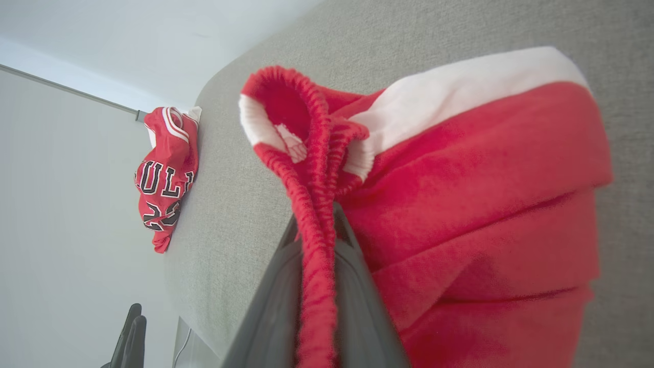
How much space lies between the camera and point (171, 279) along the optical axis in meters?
0.480

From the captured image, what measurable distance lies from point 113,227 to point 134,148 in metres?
0.305

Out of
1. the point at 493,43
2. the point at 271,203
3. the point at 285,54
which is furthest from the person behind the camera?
the point at 285,54

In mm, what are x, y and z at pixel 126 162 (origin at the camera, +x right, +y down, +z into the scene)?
(-759, -150, 921)

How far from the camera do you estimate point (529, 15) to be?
12.9 centimetres

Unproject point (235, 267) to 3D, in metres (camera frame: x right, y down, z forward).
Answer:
(-0.111, 0.077, 0.297)

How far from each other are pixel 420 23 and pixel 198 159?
1.310 feet

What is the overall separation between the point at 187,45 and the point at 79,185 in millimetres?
641

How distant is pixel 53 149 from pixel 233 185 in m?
0.915

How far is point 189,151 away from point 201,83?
1.613ft

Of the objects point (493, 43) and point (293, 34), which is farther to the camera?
point (293, 34)

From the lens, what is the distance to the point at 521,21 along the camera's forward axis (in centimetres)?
13.1

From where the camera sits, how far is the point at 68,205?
808 mm

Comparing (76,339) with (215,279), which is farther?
(76,339)

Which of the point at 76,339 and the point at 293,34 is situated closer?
the point at 293,34

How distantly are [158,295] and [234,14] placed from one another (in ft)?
3.468

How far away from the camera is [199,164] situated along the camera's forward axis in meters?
0.432

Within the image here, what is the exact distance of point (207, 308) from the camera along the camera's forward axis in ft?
1.164

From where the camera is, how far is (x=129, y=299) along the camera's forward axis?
93.8cm

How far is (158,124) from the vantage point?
0.455 meters

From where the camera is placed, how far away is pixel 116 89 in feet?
2.896

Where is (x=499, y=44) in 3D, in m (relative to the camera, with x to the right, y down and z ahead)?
(0.097, -0.089, 0.136)

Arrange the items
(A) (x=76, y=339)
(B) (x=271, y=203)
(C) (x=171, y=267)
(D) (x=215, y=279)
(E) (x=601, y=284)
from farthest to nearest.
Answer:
1. (A) (x=76, y=339)
2. (C) (x=171, y=267)
3. (D) (x=215, y=279)
4. (B) (x=271, y=203)
5. (E) (x=601, y=284)
